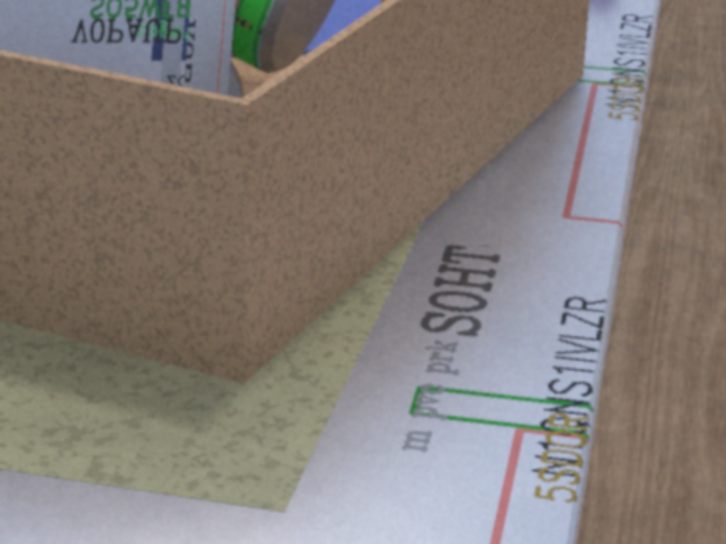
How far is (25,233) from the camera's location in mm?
884

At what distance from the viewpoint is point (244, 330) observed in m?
0.86

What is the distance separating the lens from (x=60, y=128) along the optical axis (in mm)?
856

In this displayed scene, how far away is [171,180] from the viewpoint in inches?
33.16

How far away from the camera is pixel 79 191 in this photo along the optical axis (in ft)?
2.83

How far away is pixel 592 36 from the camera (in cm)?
125.4

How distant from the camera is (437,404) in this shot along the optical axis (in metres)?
0.86

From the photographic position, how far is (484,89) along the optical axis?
1.05 metres

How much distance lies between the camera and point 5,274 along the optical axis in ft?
2.94
